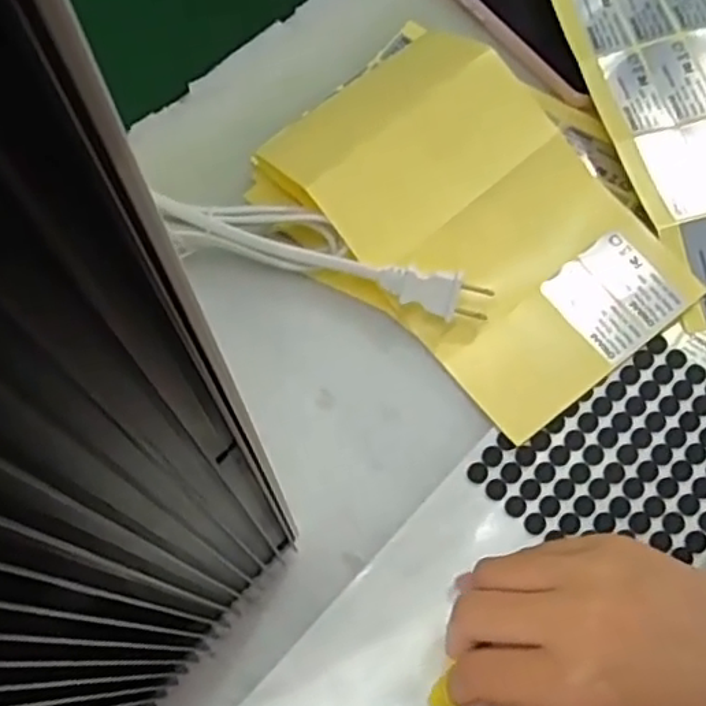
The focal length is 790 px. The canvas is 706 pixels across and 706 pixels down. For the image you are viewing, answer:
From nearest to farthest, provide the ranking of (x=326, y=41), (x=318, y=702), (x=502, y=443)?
(x=318, y=702) → (x=502, y=443) → (x=326, y=41)

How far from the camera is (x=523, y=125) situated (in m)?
0.403

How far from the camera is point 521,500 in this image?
0.369 meters

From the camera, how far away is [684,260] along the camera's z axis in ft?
1.302

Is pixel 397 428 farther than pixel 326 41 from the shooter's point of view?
No

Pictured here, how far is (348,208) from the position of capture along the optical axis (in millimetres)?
391

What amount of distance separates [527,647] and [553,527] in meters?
0.083

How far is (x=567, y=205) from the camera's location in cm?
40.5

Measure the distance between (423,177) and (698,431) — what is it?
18.1 cm

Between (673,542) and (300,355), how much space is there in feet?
0.642

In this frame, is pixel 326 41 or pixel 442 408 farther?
pixel 326 41

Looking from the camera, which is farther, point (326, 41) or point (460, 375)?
point (326, 41)

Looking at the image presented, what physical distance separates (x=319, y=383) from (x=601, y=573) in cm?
16.5

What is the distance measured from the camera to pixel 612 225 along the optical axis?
40.2cm

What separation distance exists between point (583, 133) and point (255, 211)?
192 mm

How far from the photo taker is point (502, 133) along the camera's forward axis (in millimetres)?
401

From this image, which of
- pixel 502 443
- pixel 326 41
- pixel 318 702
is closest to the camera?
pixel 318 702

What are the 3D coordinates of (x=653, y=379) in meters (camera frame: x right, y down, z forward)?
(0.147, 0.013, 0.385)

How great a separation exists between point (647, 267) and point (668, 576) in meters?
0.166

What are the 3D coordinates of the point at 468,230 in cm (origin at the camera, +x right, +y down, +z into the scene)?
(5.9, -6.2, 39.8)

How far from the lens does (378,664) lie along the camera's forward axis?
0.343 m

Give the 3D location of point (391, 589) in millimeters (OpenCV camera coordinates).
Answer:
(17, 104, 352)

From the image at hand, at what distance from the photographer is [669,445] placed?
1.228ft
